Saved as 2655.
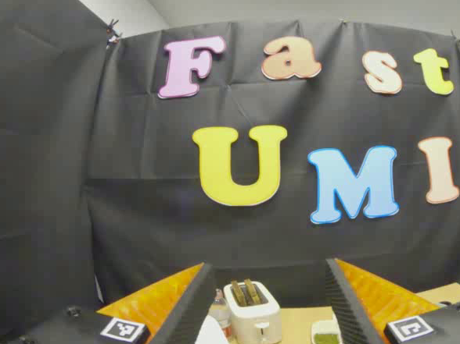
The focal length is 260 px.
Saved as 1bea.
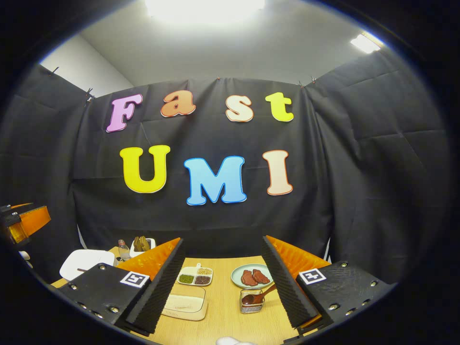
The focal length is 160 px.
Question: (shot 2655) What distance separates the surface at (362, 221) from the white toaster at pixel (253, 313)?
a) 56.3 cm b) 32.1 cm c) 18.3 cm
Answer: a

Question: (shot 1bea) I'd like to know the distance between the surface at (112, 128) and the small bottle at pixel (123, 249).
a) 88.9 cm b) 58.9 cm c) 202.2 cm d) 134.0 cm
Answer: a

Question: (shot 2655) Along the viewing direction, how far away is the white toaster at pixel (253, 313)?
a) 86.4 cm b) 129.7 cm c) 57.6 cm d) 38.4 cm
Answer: c

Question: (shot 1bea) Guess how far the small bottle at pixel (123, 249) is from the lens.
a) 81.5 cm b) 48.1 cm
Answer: b

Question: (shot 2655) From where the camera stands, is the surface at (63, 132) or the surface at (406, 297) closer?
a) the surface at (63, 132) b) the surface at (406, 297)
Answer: b

